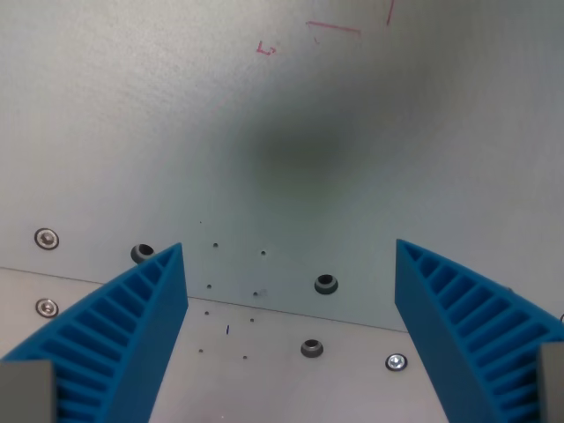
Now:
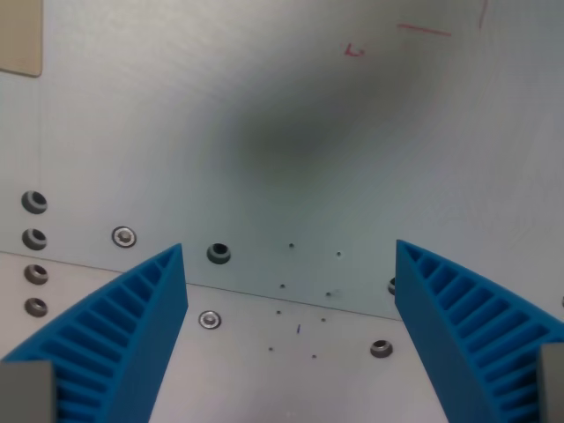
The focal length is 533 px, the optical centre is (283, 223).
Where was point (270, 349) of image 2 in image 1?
[200, 351]
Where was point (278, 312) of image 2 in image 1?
[207, 313]
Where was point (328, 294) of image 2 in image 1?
[255, 294]
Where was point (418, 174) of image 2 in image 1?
[336, 172]
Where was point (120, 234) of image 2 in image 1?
[43, 236]
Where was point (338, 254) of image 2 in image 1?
[263, 253]
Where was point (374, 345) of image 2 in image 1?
[306, 344]
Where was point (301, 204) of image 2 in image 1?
[223, 203]
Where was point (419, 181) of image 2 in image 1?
[337, 180]
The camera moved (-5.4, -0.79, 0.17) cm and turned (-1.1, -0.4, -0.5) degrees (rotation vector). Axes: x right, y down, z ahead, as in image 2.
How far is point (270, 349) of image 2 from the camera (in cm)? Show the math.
Match in image 1: (200, 351)
Lens distortion: small
With the camera's turn undone = (200, 351) rotated by (1.1, 0.4, 0.5) degrees = (203, 339)
Parallax in x = 203 − 270 = -67 px
Pixels from centre = 203 − 283 = -80 px
Depth = (focal length × move right − pixels from centre × move ahead) / parallax = (533 × (-5.4) − (-80) × 0.17) / (-67) = (-2878.2 − (-13.6)) / (-67) = -2864.6 / (-67) = 42.8 cm
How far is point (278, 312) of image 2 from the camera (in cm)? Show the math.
Match in image 1: (207, 313)
Lens distortion: small
With the camera's turn undone = (207, 313) rotated by (1.1, 0.4, 0.5) degrees = (210, 302)
Parallax in x = 210 − 278 = -68 px
Pixels from centre = 210 − 283 = -73 px
Depth = (focal length × move right − pixels from centre × move ahead) / parallax = (533 × (-5.4) − (-73) × 0.17) / (-68) = (-2878.2 − (-12.41)) / (-68) = -2865.79 / (-68) = 42.1 cm
